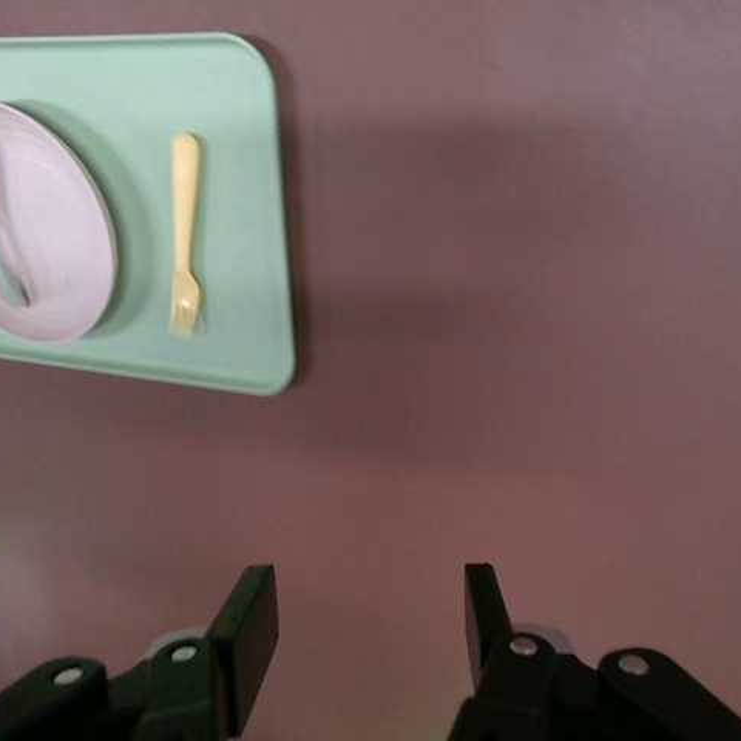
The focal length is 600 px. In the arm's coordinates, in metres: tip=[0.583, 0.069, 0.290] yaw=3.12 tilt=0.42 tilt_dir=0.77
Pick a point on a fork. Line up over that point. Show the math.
Fork: pixel (186, 294)
Spot straight below the gripper: (513, 297)
Offset right in the picture ≈ -0.262 m
Offset up in the picture ≈ -0.014 m
Picture right, in the arm's axes = (cos(yaw), sin(yaw)) = (cos(3.12), sin(3.12)) = (-1.000, 0.022)
Picture up, in the arm's axes = (-sin(yaw), cos(yaw)) = (-0.022, -1.000)
Move = offset right * picture right + offset up * picture up = -0.262 * (-1.000, 0.022) + (-0.014) * (-0.022, -1.000) = (0.262, 0.008) m
Goal = tip + move = (0.583, 0.069) + (0.262, 0.008) = (0.845, 0.077) m
Length of the move = sqrt(0.262^2 + 0.008^2) = 0.262 m
Lined up to begin with (within 0.02 m)? 0.262 >= 0.02, so no
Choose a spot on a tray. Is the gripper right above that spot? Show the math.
Tray: pixel (115, 93)
Spot straight below the gripper: (513, 297)
Offset right in the picture ≈ -0.298 m
Offset up in the picture ≈ 0.136 m
Picture right, in the arm's axes = (cos(yaw), sin(yaw)) = (cos(3.12), sin(3.12)) = (-1.000, 0.022)
Picture up, in the arm's axes = (-sin(yaw), cos(yaw)) = (-0.022, -1.000)
Move = offset right * picture right + offset up * picture up = -0.298 * (-1.000, 0.022) + 0.136 * (-0.022, -1.000) = (0.295, -0.143) m
Goal = tip + move = (0.583, 0.069) + (0.295, -0.143) = (0.878, -0.074) m
Length of the move = sqrt(0.295^2 + (-0.143)^2) = 0.328 m
Lined up (within 0.02 m)? 0.328 >= 0.02, so no
